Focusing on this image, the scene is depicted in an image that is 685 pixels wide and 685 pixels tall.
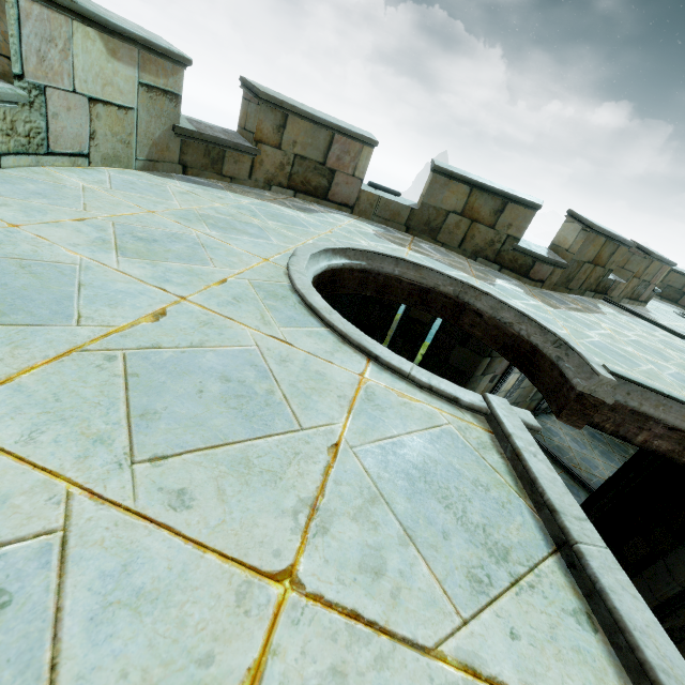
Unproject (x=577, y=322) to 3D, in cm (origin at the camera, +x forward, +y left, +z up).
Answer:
(554, -380, 32)

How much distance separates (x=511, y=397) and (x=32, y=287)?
10.6m

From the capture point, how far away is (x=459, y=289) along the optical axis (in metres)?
5.16

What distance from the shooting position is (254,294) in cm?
254

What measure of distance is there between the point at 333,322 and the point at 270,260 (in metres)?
1.22

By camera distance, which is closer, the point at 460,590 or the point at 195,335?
the point at 460,590

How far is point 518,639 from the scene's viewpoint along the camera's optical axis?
1.09 meters

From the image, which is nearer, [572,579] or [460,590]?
[460,590]

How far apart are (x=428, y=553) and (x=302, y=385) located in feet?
3.11

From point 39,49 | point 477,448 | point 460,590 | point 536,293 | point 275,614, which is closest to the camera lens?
point 275,614

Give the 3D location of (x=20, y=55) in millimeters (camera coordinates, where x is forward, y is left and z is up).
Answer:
(2871, 2696, 2409)

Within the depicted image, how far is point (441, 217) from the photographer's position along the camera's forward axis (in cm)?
731

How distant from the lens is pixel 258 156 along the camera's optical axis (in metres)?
5.91

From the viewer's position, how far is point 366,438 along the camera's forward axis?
5.39ft

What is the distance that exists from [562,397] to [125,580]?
4.23 metres

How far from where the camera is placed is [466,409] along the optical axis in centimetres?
215

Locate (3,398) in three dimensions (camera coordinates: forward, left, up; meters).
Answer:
(1.21, 1.19, -0.20)

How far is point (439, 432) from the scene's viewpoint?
187cm

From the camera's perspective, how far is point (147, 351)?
1.65m

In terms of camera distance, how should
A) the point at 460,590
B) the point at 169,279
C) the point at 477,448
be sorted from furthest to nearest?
1. the point at 169,279
2. the point at 477,448
3. the point at 460,590

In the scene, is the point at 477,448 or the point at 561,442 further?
the point at 561,442

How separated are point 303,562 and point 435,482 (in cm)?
72

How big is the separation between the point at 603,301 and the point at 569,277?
2277 millimetres
